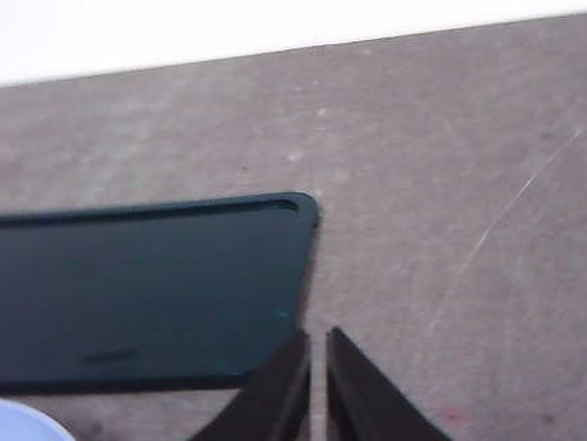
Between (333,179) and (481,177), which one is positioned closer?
(481,177)

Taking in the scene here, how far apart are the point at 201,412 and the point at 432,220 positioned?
180 mm

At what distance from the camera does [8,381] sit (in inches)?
12.64

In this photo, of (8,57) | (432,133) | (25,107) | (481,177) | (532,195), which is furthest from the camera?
(8,57)

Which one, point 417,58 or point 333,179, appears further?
point 417,58

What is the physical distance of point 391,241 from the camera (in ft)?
1.210

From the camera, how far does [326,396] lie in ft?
0.357

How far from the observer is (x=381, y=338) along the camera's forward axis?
0.305 m

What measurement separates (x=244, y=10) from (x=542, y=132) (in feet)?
1.280

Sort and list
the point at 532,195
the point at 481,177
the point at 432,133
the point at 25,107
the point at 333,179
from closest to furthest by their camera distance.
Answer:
the point at 532,195
the point at 481,177
the point at 333,179
the point at 432,133
the point at 25,107

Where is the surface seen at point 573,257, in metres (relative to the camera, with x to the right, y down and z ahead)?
(0.149, 0.020, 0.328)

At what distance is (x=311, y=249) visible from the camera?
0.373 m

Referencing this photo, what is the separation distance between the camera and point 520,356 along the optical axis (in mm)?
280

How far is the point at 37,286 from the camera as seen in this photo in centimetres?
38.2

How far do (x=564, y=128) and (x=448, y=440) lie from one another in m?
0.419

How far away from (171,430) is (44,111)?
495 mm

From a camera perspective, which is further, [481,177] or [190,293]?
[481,177]

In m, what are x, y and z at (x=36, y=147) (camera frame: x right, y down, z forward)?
(-0.242, -0.069, 0.594)

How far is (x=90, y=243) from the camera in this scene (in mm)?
413

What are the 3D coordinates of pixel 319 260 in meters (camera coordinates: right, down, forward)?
(0.015, 0.023, 0.364)

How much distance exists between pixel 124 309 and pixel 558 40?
49.3 centimetres

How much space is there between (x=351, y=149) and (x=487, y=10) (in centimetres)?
31.4

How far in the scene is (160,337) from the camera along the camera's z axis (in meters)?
0.326
